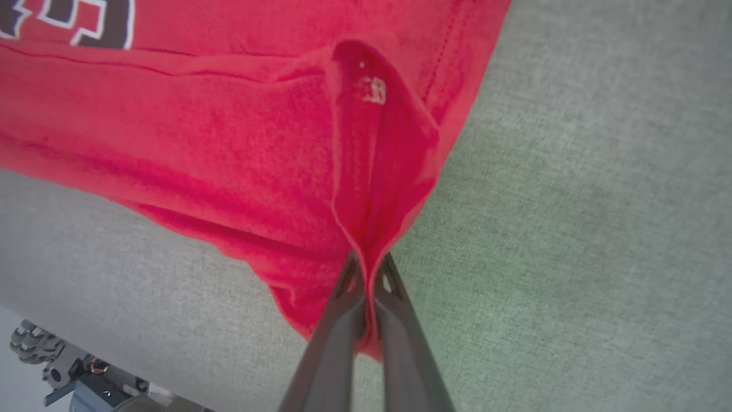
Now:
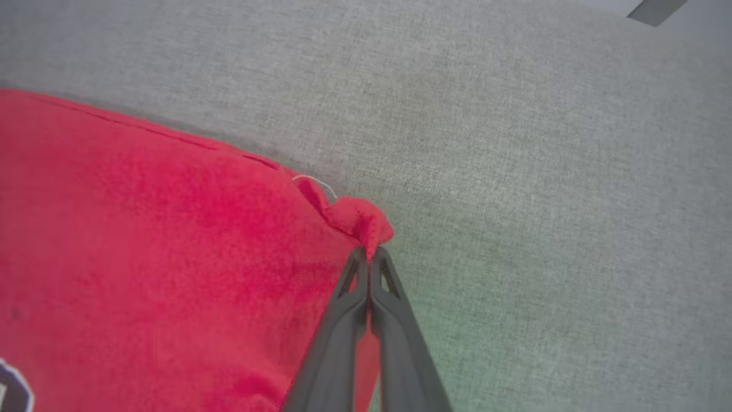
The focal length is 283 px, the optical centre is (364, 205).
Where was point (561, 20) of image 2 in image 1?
out of view
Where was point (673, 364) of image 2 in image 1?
out of view
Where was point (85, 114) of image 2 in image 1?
out of view
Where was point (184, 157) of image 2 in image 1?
out of view
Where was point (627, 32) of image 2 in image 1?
out of view
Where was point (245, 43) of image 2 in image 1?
out of view
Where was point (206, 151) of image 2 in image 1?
out of view
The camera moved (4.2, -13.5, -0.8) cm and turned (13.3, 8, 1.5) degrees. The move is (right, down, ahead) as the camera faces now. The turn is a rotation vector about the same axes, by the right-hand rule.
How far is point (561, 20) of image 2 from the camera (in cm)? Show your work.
Match in image 1: out of view, so can't triangulate
Depth ≈ 16.7 cm
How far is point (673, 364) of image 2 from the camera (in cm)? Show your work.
Match in image 1: out of view, so can't triangulate
Depth ≈ 13.0 cm
